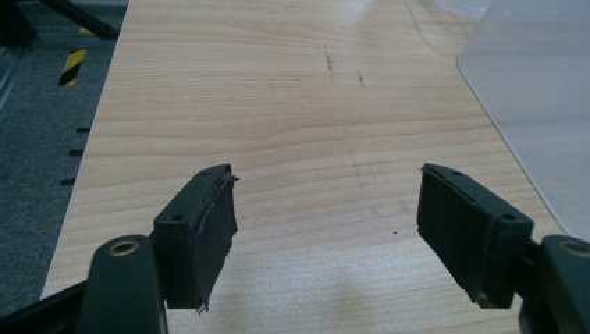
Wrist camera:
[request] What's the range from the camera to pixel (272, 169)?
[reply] 0.170 m from the camera.
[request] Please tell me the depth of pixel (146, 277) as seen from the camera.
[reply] I'd estimate 0.055 m.
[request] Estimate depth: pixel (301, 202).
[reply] I'd estimate 0.160 m.
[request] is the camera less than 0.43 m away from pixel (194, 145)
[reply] Yes.
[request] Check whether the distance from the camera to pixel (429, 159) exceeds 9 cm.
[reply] Yes.
